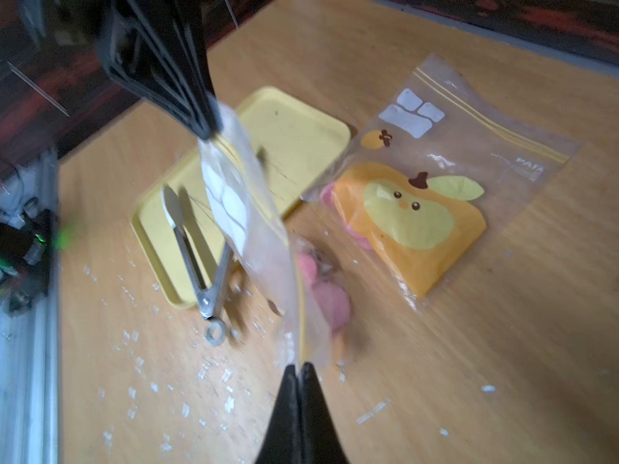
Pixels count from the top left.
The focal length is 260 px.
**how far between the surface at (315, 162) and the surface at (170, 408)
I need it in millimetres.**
The vector from the surface at (315, 162) to the surface at (170, 408) has a length of 308 mm.

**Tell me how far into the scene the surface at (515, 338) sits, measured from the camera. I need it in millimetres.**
The surface at (515, 338) sits 211 mm from the camera.

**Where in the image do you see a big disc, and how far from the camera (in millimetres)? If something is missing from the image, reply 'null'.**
null

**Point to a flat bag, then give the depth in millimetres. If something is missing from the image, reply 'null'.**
(440, 188), 260 mm

